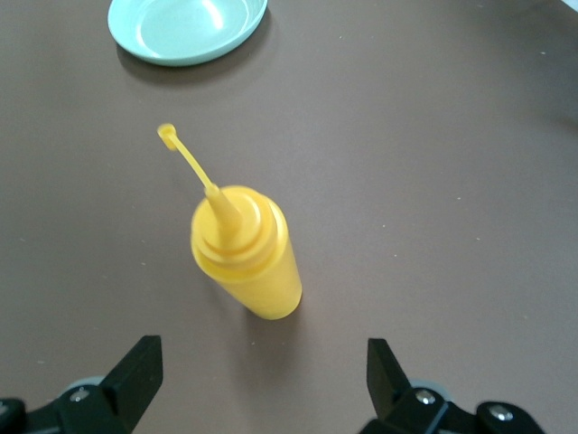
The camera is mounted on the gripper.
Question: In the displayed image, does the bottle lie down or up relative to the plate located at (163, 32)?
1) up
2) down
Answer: 2)

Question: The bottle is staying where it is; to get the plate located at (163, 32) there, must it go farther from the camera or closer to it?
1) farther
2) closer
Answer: 2)

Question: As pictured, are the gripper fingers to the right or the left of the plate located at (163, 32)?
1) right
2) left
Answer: 1)

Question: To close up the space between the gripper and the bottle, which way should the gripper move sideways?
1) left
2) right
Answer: 1)

